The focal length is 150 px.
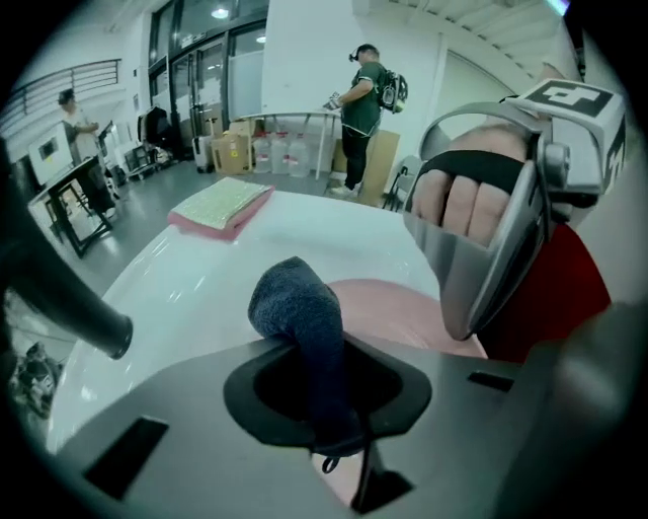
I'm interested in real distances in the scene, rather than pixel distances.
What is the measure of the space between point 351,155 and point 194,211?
172.1 centimetres

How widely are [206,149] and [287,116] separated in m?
1.31

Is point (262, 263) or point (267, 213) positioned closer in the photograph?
point (262, 263)

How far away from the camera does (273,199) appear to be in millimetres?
257

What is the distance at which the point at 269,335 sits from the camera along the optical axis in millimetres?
101

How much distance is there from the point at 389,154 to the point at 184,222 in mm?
2463

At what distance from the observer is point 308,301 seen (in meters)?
0.10

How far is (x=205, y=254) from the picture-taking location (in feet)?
0.52

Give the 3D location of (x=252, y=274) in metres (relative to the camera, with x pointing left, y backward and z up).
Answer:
(0.079, -0.167, -0.019)

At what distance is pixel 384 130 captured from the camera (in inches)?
65.10

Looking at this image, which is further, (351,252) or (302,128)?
(302,128)

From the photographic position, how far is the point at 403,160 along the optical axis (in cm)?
192.0

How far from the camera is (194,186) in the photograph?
1633 mm

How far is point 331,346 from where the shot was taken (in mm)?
86

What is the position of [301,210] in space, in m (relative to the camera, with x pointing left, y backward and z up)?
(0.034, -0.244, 0.078)

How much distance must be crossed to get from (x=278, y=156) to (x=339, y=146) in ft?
3.04

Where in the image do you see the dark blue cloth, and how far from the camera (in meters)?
(301, 304), 0.097 meters
